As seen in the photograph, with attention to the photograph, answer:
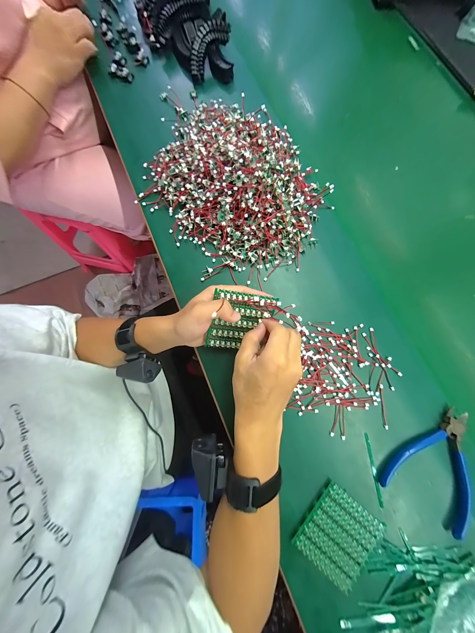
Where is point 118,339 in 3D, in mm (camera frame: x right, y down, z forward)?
(-170, 33, 298)

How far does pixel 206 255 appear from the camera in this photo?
0.342 m

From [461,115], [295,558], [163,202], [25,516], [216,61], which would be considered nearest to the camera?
[25,516]

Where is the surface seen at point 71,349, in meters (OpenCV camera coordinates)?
(-0.252, 0.049, 0.318)

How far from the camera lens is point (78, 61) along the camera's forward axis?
0.402 m

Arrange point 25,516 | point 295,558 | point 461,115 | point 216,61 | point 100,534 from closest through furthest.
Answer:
1. point 25,516
2. point 100,534
3. point 295,558
4. point 216,61
5. point 461,115

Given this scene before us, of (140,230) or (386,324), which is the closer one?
(386,324)

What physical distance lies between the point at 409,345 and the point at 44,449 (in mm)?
491

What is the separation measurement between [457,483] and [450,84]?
770 mm

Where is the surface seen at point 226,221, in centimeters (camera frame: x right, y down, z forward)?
(-1.7, -14.4, 31.9)

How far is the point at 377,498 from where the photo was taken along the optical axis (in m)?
0.271

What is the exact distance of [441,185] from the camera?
46.6cm

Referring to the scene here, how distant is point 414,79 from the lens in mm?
549

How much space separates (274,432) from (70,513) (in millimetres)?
240

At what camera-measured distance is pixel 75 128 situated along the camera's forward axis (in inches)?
18.71

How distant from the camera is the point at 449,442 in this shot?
10.87 inches

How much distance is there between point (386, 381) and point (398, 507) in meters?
0.158

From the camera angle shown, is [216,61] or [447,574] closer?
[447,574]

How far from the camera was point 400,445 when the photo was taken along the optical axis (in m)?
0.283

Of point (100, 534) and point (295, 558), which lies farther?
point (295, 558)

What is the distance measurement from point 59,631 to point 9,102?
75.8 centimetres

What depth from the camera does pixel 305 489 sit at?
0.280 m

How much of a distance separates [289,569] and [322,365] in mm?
251
